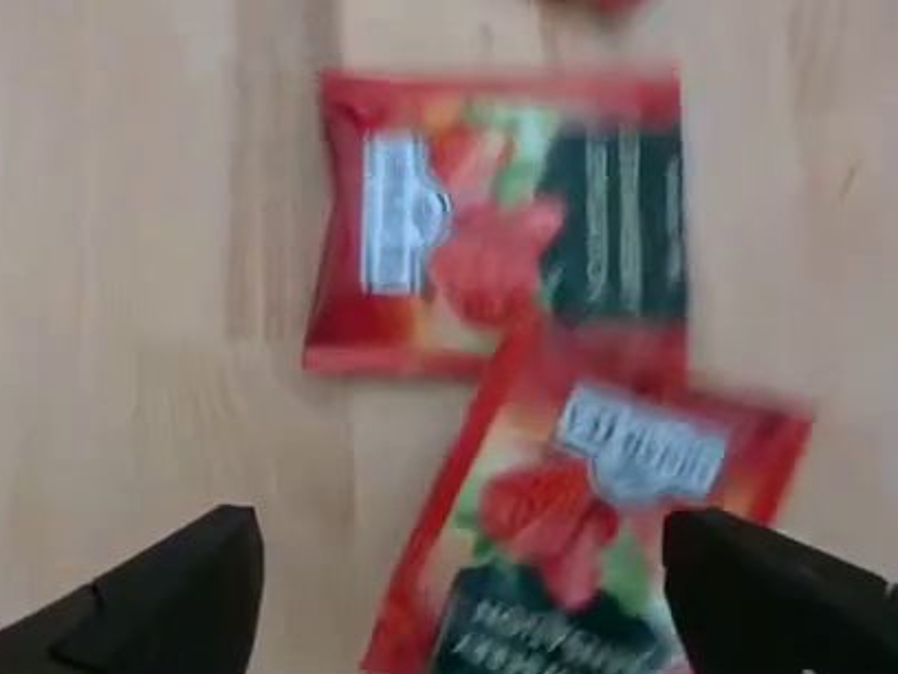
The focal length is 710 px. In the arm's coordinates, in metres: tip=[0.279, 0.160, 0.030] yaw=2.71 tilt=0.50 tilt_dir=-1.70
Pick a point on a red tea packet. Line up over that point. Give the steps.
Red tea packet: pixel (524, 626)
Spot straight below the gripper: (473, 513)
Error right in the picture ≈ 0.010 m
Error up in the picture ≈ -0.022 m
Picture right, in the arm's axes = (cos(yaw), sin(yaw)) = (cos(2.71), sin(2.71)) = (-0.908, 0.418)
Picture up, in the arm's axes = (-sin(yaw), cos(yaw)) = (-0.418, -0.908)
Move = error right × picture right + error up × picture up = 0.010 × (-0.908, 0.418) + (-0.022) × (-0.418, -0.908) = (0.000, 0.024) m
Target = tip + move = (0.279, 0.160) + (0.000, 0.024) = (0.279, 0.184) m
Length of the move = √(0.000² + 0.024²) = 0.024 m
Already lined up (within 0.02 m)? 0.024 ≥ 0.02, so no
